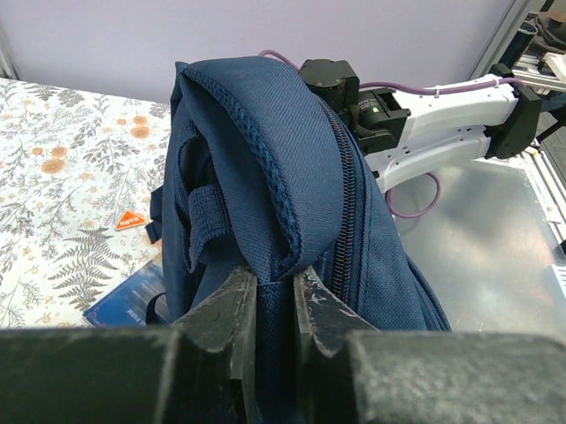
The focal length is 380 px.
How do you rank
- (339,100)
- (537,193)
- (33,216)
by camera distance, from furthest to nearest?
1. (537,193)
2. (33,216)
3. (339,100)

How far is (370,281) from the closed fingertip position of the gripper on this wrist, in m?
0.038

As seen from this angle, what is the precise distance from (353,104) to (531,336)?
0.474 meters

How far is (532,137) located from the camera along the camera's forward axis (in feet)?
1.942

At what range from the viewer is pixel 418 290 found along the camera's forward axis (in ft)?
0.540

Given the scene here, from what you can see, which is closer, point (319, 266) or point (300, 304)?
point (300, 304)

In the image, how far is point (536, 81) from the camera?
123.6 centimetres

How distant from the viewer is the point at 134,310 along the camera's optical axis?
55.3 cm

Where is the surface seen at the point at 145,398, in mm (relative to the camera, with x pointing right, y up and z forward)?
(-12, -16, 33)

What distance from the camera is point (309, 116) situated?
0.141 metres

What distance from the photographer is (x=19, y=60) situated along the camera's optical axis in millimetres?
862

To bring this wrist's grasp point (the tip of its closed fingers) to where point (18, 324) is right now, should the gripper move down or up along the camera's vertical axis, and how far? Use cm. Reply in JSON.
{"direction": "down", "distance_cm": 13.8}

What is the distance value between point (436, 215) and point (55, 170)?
750 mm

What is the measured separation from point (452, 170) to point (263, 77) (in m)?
0.832

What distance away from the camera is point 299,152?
0.420 feet

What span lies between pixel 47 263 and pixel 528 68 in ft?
4.932

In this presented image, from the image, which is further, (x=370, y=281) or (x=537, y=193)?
(x=537, y=193)

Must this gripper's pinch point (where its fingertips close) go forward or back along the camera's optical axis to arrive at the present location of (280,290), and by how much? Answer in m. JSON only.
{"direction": "back", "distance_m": 0.033}

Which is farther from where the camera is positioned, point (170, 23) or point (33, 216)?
point (170, 23)

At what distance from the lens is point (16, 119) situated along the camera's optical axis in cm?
78.2

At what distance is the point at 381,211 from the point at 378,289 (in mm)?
34

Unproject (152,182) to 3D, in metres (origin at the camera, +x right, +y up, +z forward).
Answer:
(-0.249, 0.056, 0.726)

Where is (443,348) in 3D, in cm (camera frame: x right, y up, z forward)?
(1.4, -1.2, 3.3)

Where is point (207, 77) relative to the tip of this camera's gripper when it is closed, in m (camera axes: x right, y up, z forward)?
(-0.028, 0.074, 0.002)

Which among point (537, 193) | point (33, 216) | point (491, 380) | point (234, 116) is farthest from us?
point (537, 193)

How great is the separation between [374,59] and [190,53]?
396mm

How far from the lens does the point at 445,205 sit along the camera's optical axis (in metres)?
0.797
